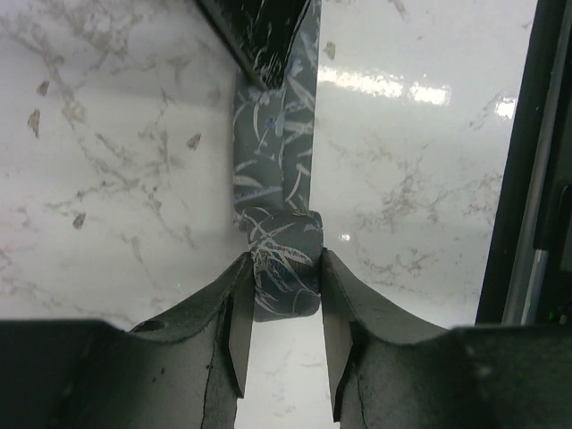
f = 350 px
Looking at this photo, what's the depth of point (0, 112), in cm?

20.1

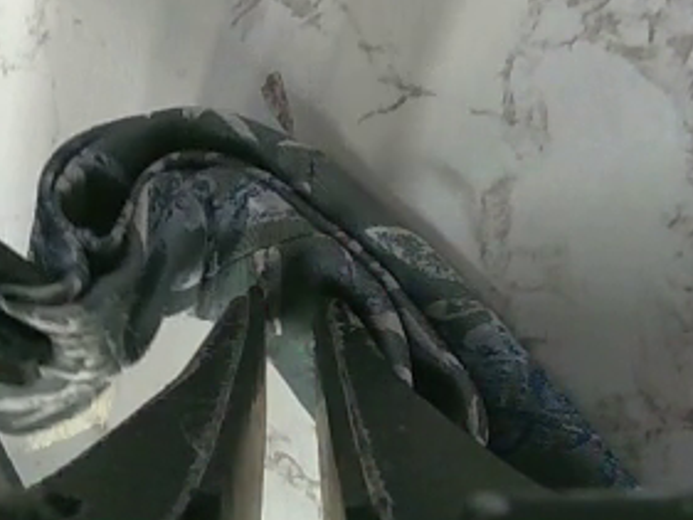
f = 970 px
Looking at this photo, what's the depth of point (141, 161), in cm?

15.6

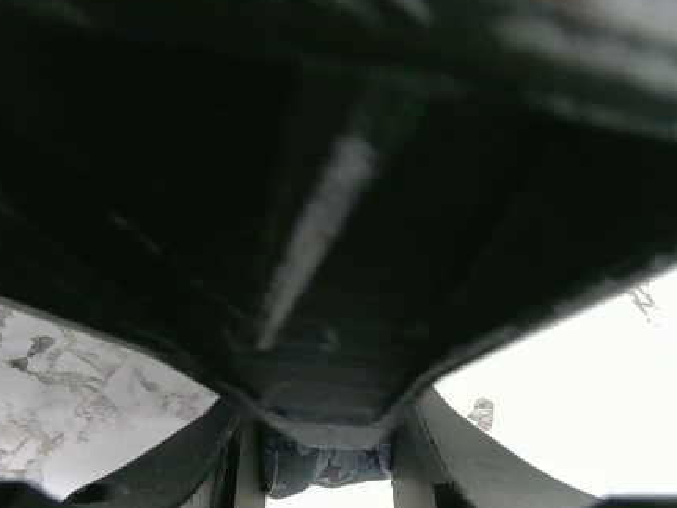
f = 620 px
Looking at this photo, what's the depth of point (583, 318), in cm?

17.1

